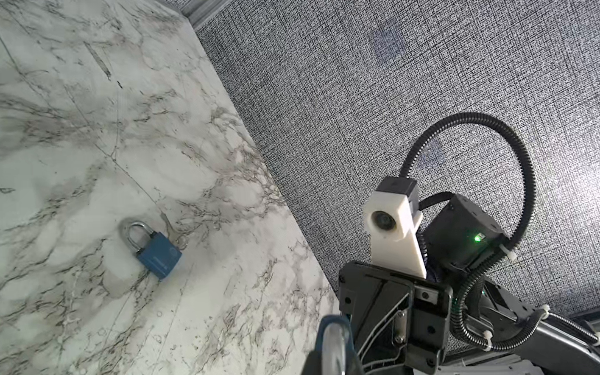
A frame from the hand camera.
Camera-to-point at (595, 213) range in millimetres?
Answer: From the viewpoint of this photo, the point at (595, 213) is 553 mm away.
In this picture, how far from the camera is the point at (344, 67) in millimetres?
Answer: The camera is separated from the point at (344, 67) by 647 mm.
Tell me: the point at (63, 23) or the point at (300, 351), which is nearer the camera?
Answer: For the point at (63, 23) versus the point at (300, 351), closer to the camera is the point at (63, 23).
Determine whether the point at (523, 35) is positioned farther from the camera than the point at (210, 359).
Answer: yes
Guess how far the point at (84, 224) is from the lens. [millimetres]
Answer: By my estimate, the point at (84, 224) is 283 mm from the camera.
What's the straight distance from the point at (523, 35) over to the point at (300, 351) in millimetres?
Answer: The straight-line distance between the point at (523, 35) and the point at (300, 351) is 703 mm.
